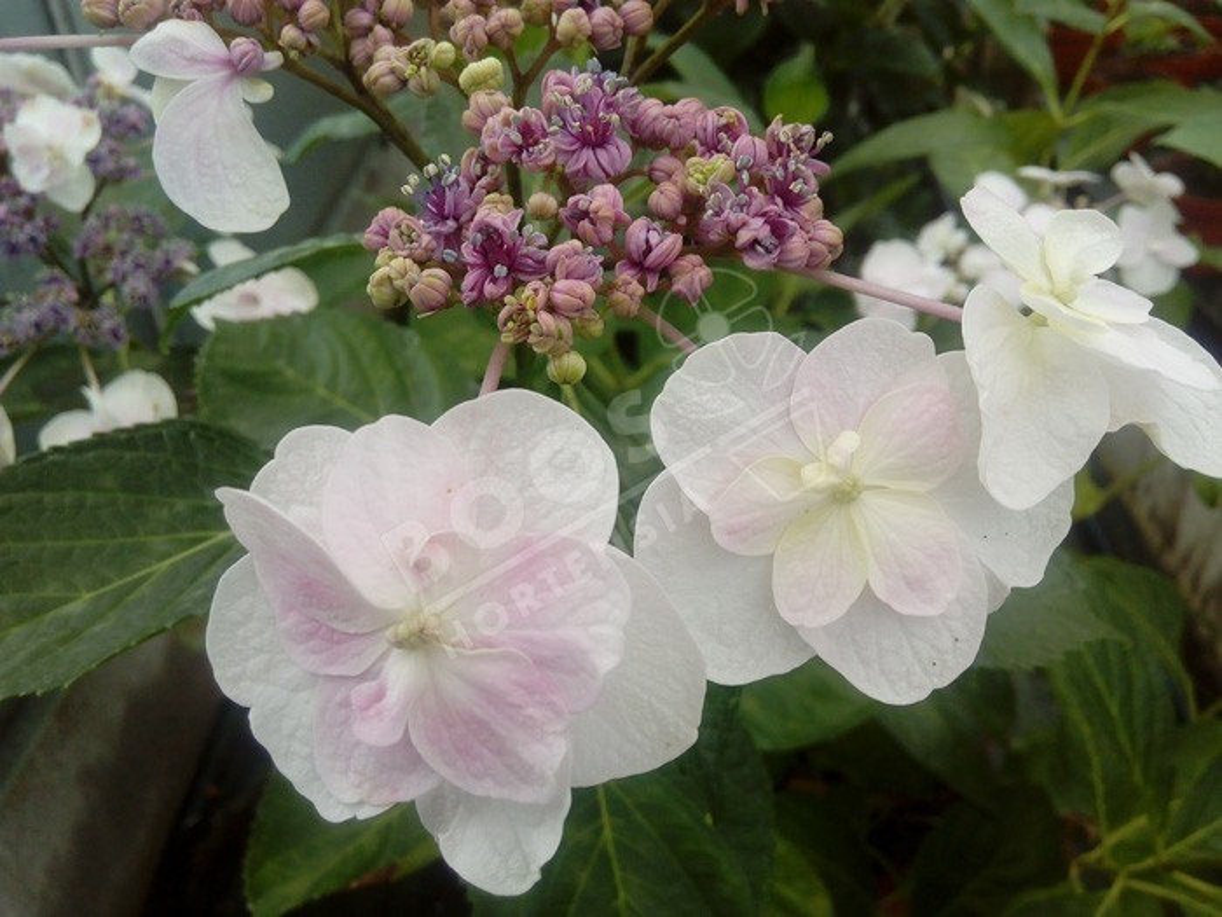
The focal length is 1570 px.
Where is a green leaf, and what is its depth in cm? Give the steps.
Pixel: (664, 837)
Edges: (475, 914), (768, 785)
Apparent span = √((768 − 475)² + (914 − 785)²) = 320 px
Actual span ≈ 4.5 cm
Depth = focal length × actual span ÷ apparent span = 1570 × 4.5 ÷ 320 = 22.1 cm
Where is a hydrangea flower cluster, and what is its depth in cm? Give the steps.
Pixel: (592, 212)
Edges: (369, 247), (826, 170)
Apparent span = √((826 − 369)² + (247 − 170)²) = 463 px
Actual span ≈ 5.0 cm
Depth = focal length × actual span ÷ apparent span = 1570 × 5.0 ÷ 463 = 17.0 cm
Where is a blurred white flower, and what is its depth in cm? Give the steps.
Pixel: (1076, 358)
Edges: (978, 187), (1208, 474)
Apparent span = √((1208 − 978)² + (474 − 187)²) = 368 px
Actual span ≈ 3.8 cm
Depth = focal length × actual span ÷ apparent span = 1570 × 3.8 ÷ 368 = 16.2 cm
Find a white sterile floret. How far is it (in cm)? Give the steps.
Pixel: (453, 627)
Edges: (260, 474), (645, 771)
Apparent span = √((645 − 260)² + (771 − 474)²) = 486 px
Actual span ≈ 4.6 cm
Depth = focal length × actual span ÷ apparent span = 1570 × 4.6 ÷ 486 = 14.9 cm
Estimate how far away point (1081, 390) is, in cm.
16.2
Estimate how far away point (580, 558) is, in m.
0.146
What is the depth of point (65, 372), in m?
0.267
